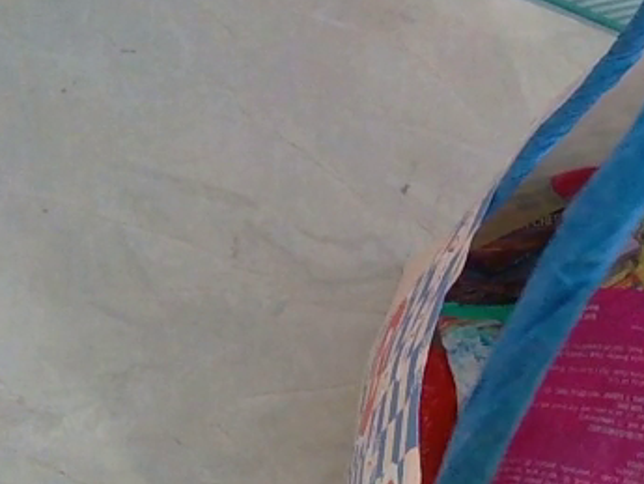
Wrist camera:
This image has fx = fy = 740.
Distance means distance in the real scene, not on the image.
Q1. what is distance between the spot at (435, 428) and the spot at (394, 131)
A1. Around 0.258 metres, point to point.

Q2. what is distance of the spot at (396, 227) to the camera
A2. 0.447 metres.

Q3. Give me the depth of the spot at (435, 428).
A3. The spot at (435, 428) sits about 0.254 metres away.

Q4. Is the spot at (301, 172) nearer to the camera than the spot at (519, 462), or the other way round?
A4. The spot at (519, 462) is nearer the lens.

